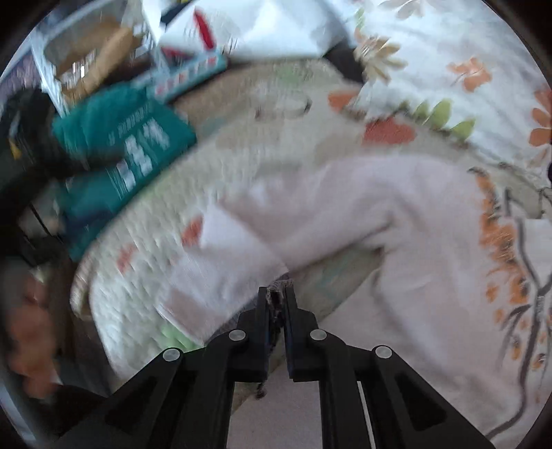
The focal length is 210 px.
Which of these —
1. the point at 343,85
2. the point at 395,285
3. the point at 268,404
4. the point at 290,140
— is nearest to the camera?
the point at 268,404

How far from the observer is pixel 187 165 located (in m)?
0.30

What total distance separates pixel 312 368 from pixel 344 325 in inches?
3.43

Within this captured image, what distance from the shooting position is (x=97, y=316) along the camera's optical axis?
19.4 centimetres

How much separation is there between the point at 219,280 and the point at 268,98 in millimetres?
402

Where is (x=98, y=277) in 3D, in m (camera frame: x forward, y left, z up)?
(0.225, 0.249, -0.057)

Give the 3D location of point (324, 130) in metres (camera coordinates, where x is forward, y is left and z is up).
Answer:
(0.273, -0.076, 0.155)

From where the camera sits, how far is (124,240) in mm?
245

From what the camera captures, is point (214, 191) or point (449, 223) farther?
point (214, 191)

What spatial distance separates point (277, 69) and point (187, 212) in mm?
449

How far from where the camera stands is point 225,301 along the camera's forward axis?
0.478ft

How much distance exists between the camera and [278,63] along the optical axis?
0.41 meters

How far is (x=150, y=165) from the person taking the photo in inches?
11.73

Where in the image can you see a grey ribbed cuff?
(279, 287)

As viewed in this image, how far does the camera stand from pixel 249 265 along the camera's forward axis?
15.1cm

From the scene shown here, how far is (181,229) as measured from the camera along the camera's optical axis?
23.1 cm

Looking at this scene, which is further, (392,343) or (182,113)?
(182,113)

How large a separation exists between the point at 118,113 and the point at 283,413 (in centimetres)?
57.1
